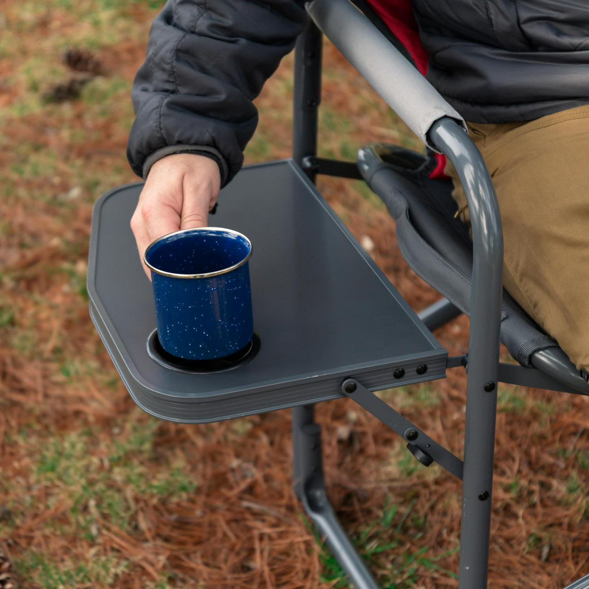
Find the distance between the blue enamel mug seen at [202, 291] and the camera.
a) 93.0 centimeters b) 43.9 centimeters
a) 93.0 centimeters
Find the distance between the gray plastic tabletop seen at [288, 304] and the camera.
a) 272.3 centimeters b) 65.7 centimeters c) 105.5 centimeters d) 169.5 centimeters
c) 105.5 centimeters
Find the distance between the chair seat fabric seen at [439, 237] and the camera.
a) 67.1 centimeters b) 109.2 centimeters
b) 109.2 centimeters
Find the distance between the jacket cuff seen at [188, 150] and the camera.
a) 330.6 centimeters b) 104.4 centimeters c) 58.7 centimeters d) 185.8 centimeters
b) 104.4 centimeters
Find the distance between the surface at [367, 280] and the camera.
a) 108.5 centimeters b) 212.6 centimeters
a) 108.5 centimeters
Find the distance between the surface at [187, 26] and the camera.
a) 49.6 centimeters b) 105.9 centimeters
b) 105.9 centimeters
